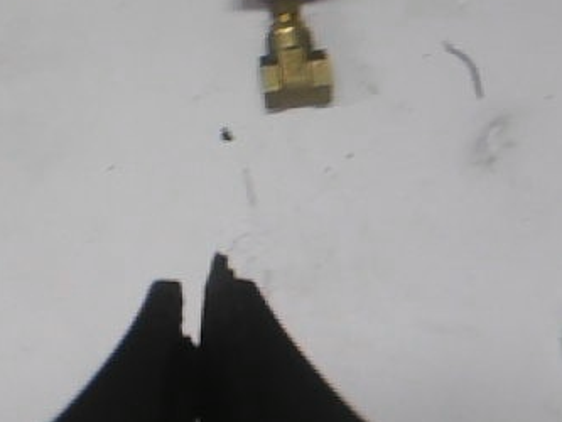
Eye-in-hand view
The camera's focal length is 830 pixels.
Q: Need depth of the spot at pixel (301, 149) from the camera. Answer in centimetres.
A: Approximately 41.0 cm.
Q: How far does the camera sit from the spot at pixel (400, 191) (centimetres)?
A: Approximately 40.4 cm.
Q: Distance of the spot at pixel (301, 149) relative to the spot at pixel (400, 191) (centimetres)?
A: Approximately 5.2 cm.
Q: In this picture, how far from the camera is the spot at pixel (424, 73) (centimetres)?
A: Approximately 42.1 cm.
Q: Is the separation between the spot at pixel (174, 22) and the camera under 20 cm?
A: No.
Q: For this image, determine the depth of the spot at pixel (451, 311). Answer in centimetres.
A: Approximately 38.9 cm.
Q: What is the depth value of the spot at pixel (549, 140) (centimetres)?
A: Approximately 41.2 cm.
